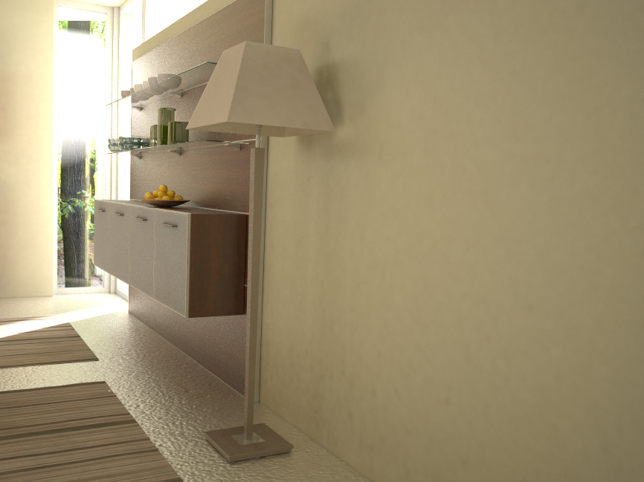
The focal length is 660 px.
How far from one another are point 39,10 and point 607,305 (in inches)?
248

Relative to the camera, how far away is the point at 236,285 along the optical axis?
3686 mm

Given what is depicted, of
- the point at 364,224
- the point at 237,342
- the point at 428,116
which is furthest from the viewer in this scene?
the point at 237,342

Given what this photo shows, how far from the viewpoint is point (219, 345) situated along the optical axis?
4.05 meters

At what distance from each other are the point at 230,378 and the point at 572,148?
261 centimetres

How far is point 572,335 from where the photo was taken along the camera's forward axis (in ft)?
6.09

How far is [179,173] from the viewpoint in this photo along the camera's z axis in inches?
185

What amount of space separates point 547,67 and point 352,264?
119 centimetres

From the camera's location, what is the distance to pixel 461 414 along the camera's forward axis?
2.24 m

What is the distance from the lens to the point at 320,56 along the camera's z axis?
3.05m

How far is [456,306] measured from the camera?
7.41 ft

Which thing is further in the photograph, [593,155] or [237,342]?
[237,342]

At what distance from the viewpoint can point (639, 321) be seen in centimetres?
168

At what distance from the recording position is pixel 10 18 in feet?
20.6

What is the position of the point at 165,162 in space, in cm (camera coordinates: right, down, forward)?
(-119, -60, 499)

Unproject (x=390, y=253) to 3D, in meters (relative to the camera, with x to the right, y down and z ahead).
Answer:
(0.27, 0.05, 2.59)

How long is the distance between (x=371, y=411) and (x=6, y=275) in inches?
197

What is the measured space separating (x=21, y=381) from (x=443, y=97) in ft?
9.70

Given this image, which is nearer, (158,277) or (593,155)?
(593,155)

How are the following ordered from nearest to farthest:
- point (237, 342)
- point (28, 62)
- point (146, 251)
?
point (237, 342)
point (146, 251)
point (28, 62)

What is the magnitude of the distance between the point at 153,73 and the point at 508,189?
12.8 ft

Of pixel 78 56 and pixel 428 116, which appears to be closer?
pixel 428 116

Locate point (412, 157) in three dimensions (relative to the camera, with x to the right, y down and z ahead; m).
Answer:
(0.34, -0.31, 2.47)
